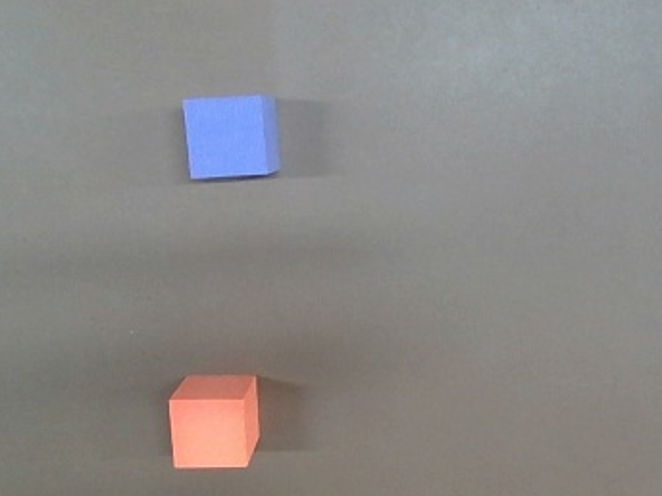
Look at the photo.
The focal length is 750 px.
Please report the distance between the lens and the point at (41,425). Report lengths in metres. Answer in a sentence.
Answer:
The camera is 0.697 metres from the point at (41,425).
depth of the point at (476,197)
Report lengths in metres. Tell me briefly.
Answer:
Approximately 0.622 metres.
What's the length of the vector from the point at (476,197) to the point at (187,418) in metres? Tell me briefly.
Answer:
Somewhere around 0.302 metres.
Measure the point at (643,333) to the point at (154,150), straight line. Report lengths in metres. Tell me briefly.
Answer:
Looks like 0.448 metres.
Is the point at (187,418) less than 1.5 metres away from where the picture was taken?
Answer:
Yes
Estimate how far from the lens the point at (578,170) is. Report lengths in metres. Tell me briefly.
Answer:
0.610 metres.
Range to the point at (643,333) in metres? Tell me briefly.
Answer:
Roughly 0.627 metres.
